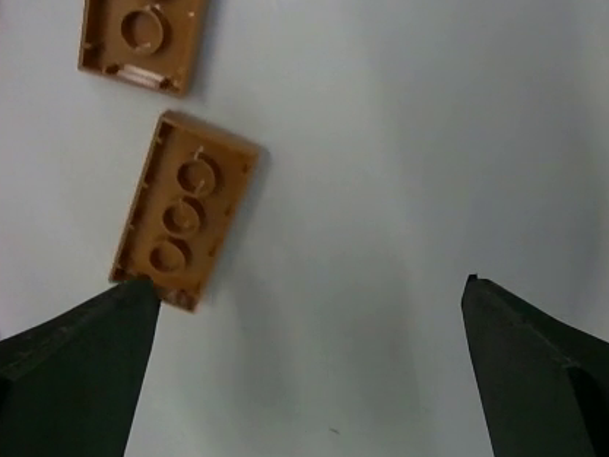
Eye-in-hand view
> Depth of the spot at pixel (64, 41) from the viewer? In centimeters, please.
Its depth is about 18.0 centimeters.
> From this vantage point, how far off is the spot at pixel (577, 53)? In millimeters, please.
It's 169 millimeters away.
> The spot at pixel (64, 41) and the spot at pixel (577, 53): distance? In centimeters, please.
roughly 15.8 centimeters
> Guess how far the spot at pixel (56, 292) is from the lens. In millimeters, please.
Roughly 219 millimeters.
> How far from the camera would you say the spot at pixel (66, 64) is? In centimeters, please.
About 18.3 centimeters.
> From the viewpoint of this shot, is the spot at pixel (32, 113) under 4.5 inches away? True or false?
false
